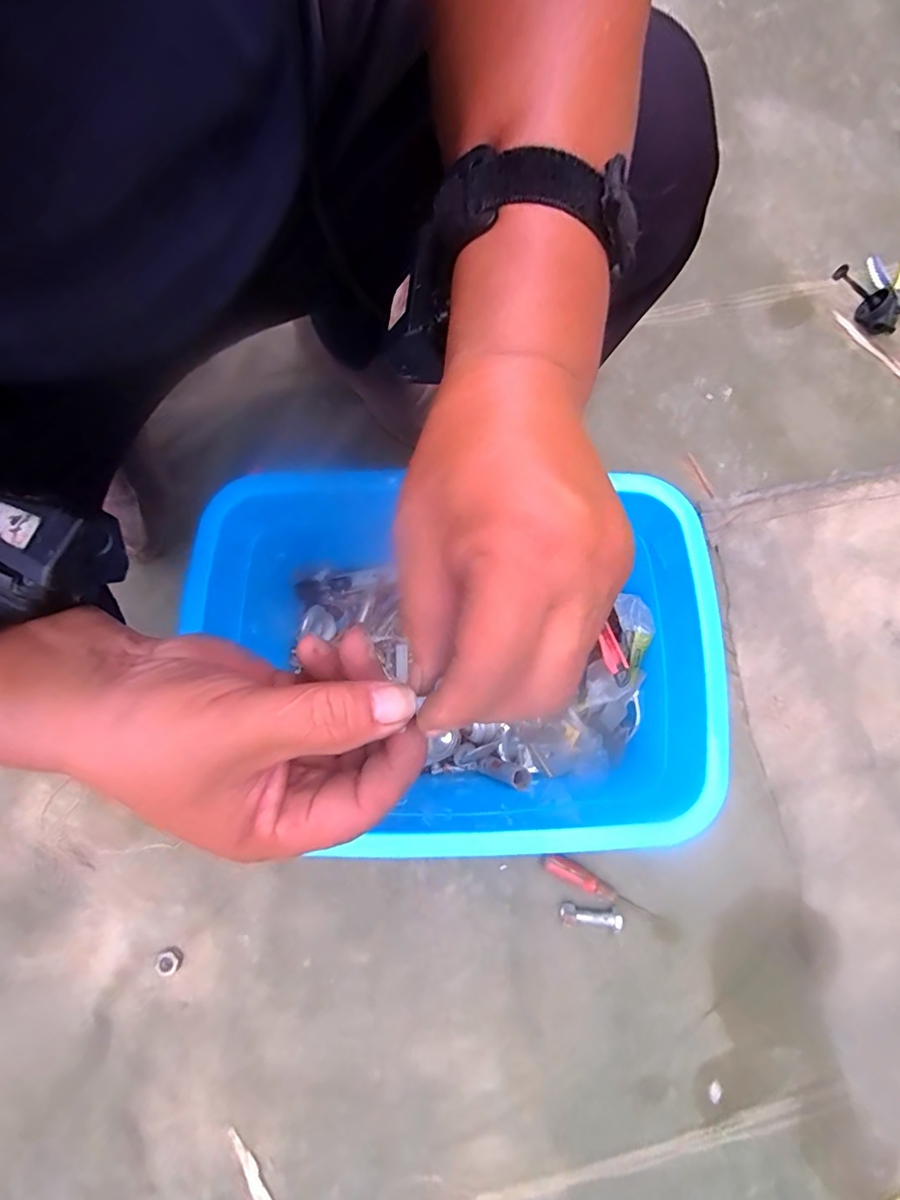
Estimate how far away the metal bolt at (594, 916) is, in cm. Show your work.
Edges: (558, 910), (623, 922)
Real size ≈ 6.8 cm
Apparent size = √((623 - 558)² + (922 - 910)²) = 66 px
Focal length ≈ 530 px
Depth = focal length · real size / apparent size = 530 · 6.8 / 66 = 54.6 cm
